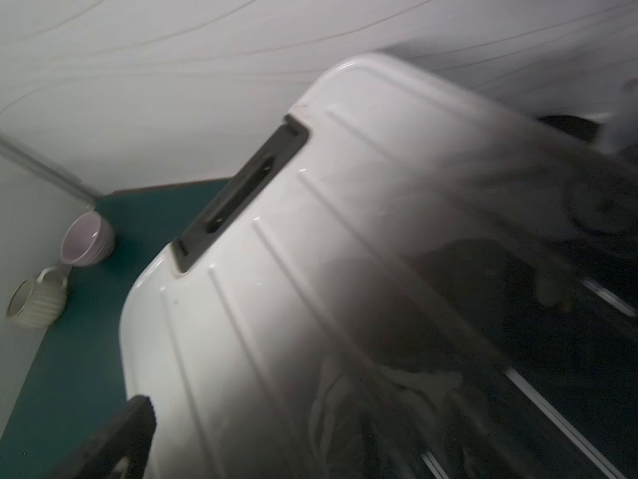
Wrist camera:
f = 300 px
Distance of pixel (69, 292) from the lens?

62.7 centimeters

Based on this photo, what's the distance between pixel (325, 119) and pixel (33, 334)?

78.8 centimeters

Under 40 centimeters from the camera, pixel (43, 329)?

Nope

